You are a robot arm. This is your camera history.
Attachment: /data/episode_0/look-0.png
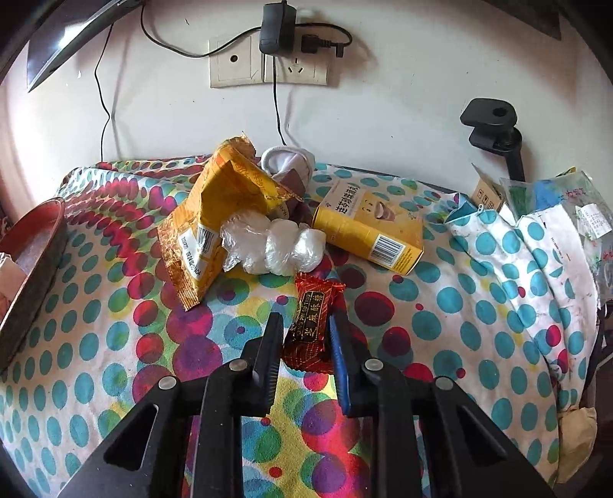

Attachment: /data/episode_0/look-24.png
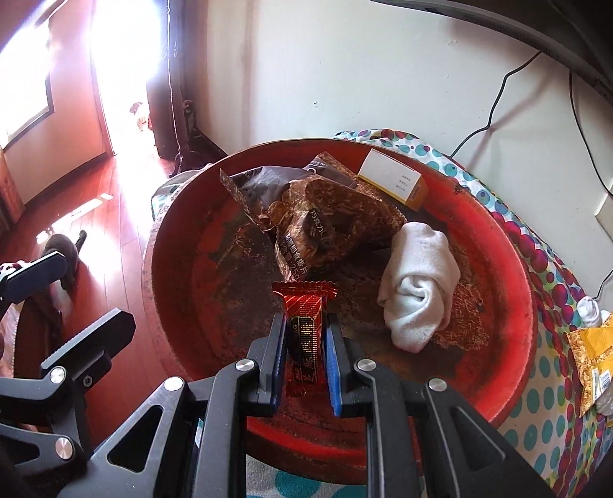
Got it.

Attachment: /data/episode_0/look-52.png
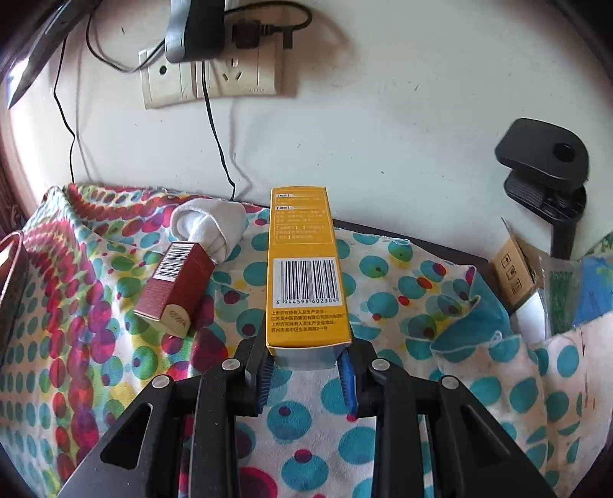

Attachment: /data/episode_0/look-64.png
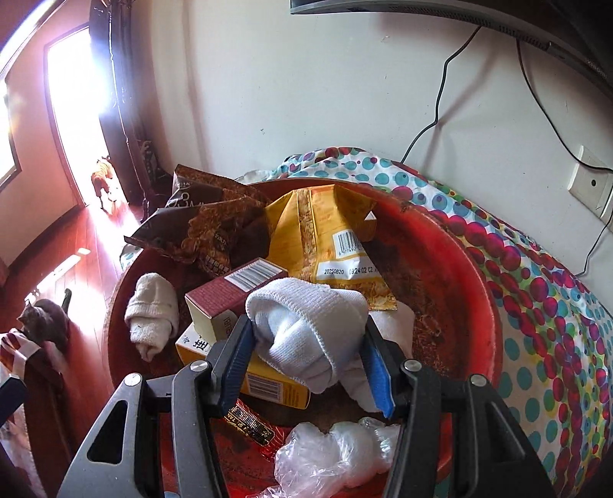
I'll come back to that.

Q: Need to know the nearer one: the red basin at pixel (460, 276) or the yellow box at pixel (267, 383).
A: the yellow box
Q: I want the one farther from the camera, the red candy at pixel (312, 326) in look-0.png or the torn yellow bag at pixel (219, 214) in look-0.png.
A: the torn yellow bag
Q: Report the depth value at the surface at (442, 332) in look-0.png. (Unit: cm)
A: 14.5 cm
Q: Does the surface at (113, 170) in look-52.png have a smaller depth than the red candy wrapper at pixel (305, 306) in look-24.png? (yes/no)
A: no
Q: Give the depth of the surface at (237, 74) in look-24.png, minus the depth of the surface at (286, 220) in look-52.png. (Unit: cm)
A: 76.7 cm
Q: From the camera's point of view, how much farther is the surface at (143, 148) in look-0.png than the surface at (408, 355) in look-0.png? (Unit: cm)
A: 20.8 cm
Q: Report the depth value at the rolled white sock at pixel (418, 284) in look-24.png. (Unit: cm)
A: 12.5 cm
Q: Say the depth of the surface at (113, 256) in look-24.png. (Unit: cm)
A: 91.9 cm
